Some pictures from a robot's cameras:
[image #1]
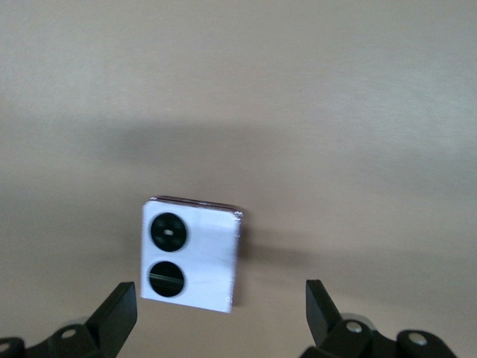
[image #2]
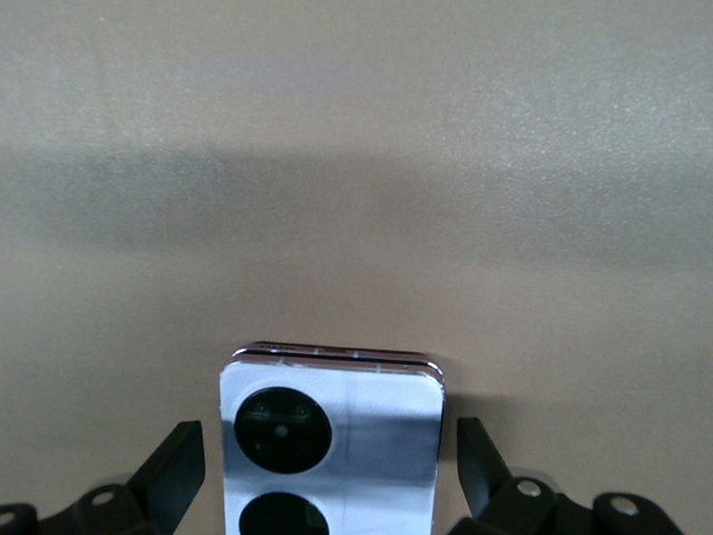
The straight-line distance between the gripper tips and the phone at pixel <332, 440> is 2.1 centimeters.
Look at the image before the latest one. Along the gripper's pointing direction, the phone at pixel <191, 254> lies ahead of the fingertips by 5.7 centimeters.
